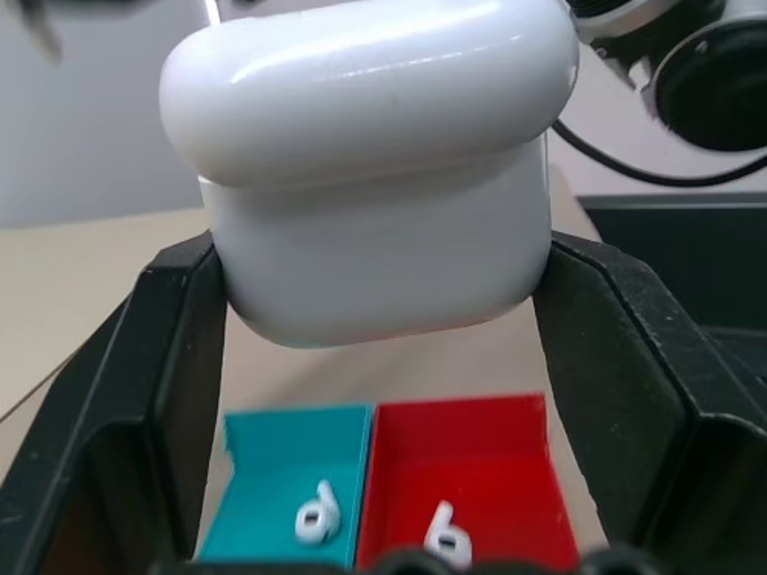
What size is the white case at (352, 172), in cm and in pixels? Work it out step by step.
True size ≈ 4.6 cm
Opposite edges: (204, 197), (543, 140)
Apparent size = √((543 - 204)² + (197 - 140)²) = 344 px
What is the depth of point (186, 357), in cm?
6.8
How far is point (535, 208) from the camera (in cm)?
8.3
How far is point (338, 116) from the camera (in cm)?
7.0
